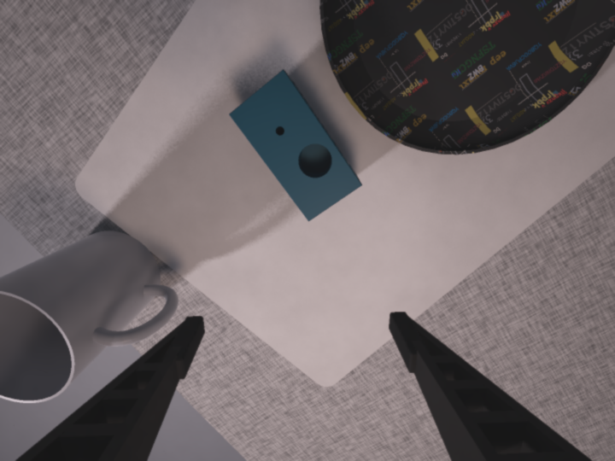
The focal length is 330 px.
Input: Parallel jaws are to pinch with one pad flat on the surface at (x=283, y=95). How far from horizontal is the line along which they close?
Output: approx. 90°
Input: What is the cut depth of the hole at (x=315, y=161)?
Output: approx. 2.1 cm
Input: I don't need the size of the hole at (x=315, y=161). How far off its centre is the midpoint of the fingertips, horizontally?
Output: approx. 4.4 cm
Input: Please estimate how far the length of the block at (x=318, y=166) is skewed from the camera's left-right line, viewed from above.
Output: approx. 54°
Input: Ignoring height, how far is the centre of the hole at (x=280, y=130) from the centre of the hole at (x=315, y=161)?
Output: approx. 3.1 cm
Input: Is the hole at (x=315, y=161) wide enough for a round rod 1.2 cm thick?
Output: yes
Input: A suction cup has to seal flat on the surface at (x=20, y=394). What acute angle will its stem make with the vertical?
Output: approx. 90°
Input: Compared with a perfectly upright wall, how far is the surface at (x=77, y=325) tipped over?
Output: approx. 0°
